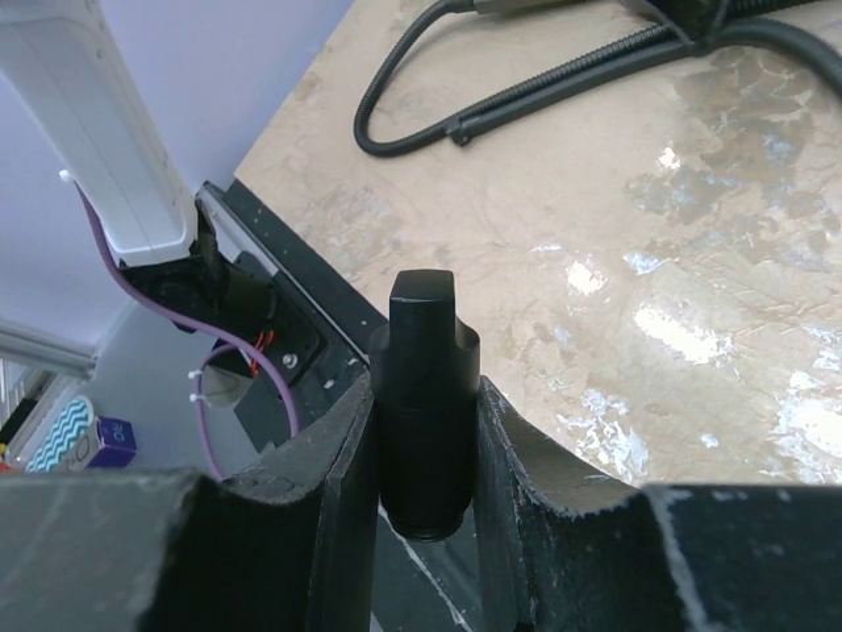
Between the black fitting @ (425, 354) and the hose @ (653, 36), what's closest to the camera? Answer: The black fitting
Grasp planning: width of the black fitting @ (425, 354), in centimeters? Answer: 2.3 cm
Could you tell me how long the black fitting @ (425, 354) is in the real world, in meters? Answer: 0.066 m
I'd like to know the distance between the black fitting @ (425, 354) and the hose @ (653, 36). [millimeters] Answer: 379 mm
